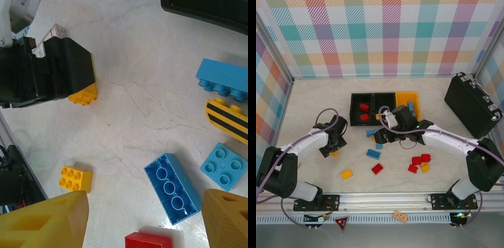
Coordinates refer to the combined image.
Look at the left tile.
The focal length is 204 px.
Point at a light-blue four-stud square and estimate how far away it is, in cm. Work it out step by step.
Location: (226, 165)
Edge pixels: (214, 181), (235, 153)
Size in pixels = sqrt((235 - 214)^2 + (181 - 153)^2) = 35 px
Physical size: about 3.2 cm
Depth = focal length * physical size / size in pixels = 204 * 3.2 / 35 = 18.7 cm
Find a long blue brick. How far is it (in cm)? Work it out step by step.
Location: (236, 82)
Edge pixels: (232, 96), (240, 67)
Size in pixels = sqrt((240 - 232)^2 + (96 - 67)^2) = 30 px
Physical size: about 2.5 cm
Depth = focal length * physical size / size in pixels = 204 * 2.5 / 30 = 17.0 cm
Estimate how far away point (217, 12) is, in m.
0.186
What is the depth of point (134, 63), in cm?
28.1
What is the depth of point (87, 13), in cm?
36.0
